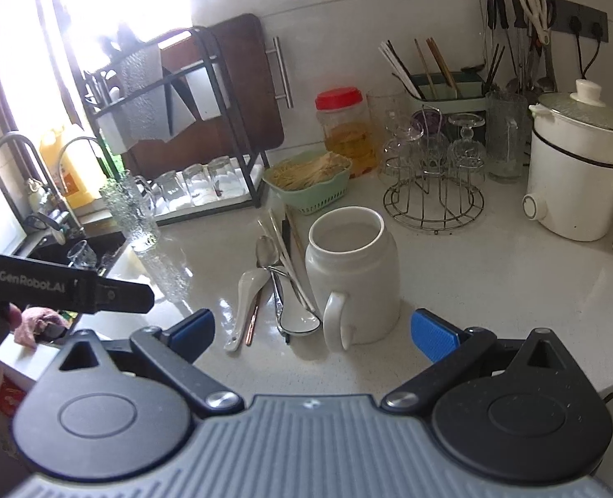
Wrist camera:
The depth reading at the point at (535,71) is 40.3 centimeters.
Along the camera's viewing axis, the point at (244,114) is 56.7 centimeters out.
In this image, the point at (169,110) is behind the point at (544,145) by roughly 19.0 centimeters.
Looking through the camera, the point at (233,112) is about 54.3 centimeters away.
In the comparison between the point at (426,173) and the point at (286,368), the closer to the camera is the point at (286,368).
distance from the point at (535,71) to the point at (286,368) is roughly 68.2 centimeters
